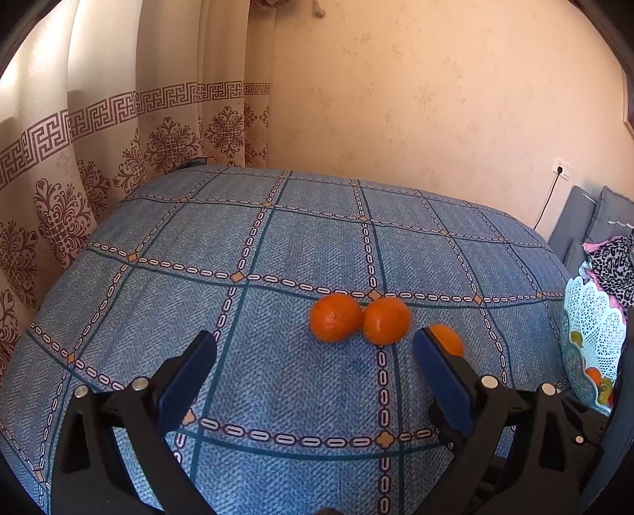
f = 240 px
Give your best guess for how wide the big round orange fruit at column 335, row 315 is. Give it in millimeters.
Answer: I'd estimate 38 mm.
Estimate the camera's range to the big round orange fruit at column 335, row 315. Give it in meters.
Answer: 0.161 m or so.
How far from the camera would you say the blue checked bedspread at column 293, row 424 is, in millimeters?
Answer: Looks like 126 mm.
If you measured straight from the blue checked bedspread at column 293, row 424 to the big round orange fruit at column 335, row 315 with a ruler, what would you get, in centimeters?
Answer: approx 7.8 cm
